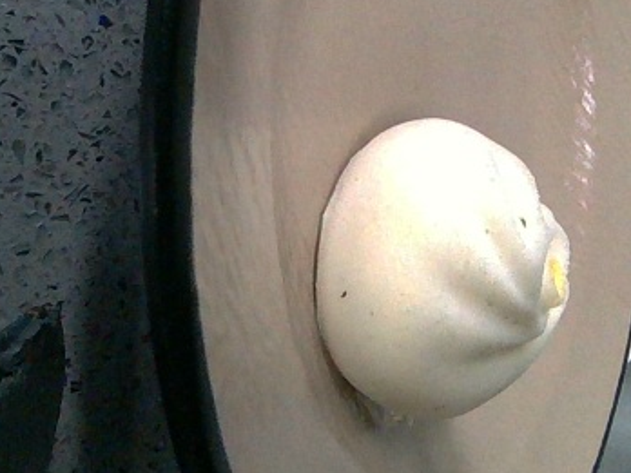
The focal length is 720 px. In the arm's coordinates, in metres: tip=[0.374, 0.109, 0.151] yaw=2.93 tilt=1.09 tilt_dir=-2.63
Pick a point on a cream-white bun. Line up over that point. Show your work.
Cream-white bun: pixel (443, 256)
Spot straight below the gripper: (286, 326)
Gap right in the image ≈ 0.028 m
Gap up in the image ≈ 0.011 m
Image right, in the arm's axes = (cos(yaw), sin(yaw)) = (cos(2.93), sin(2.93)) = (-0.978, 0.210)
Image up, in the arm's axes = (-sin(yaw), cos(yaw)) = (-0.210, -0.978)
Move = gap right × image right + gap up × image up = 0.028 × (-0.978, 0.210) + 0.011 × (-0.210, -0.978) = (-0.030, -0.005) m
Goal = tip + move = (0.374, 0.109) + (-0.030, -0.005) = (0.344, 0.104) m
Length of the move = √((-0.030)² + (-0.005)²) = 0.030 m
Lined up before moving (within 0.02 m)? 0.030 ≥ 0.02, so no
